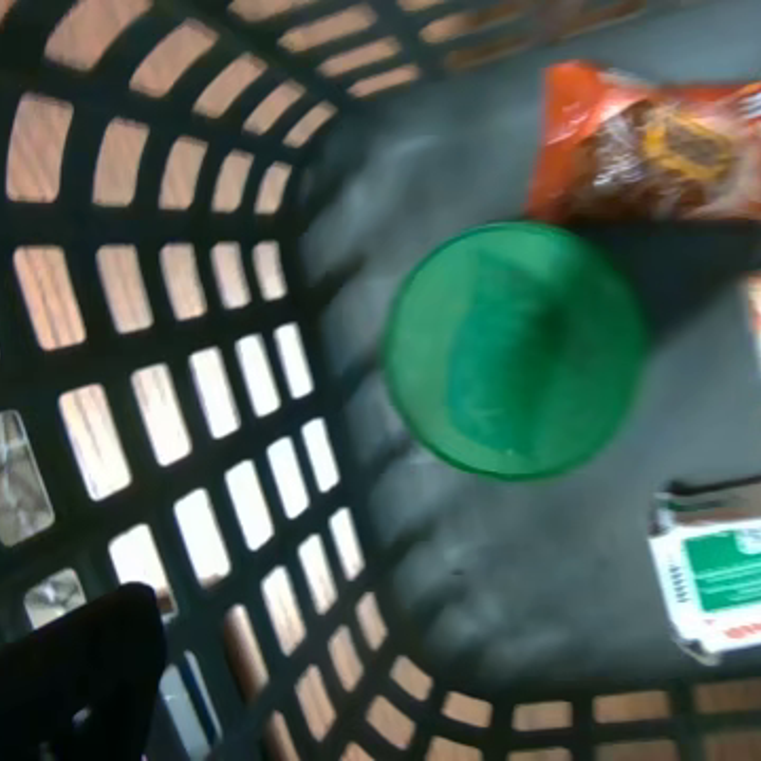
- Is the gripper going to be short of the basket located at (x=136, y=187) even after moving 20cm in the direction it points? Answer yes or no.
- no
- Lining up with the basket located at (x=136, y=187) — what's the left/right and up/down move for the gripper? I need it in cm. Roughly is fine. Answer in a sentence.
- The alignment correction needed for the basket located at (x=136, y=187) in the end effector's frame is 9cm to the left and 4cm up.
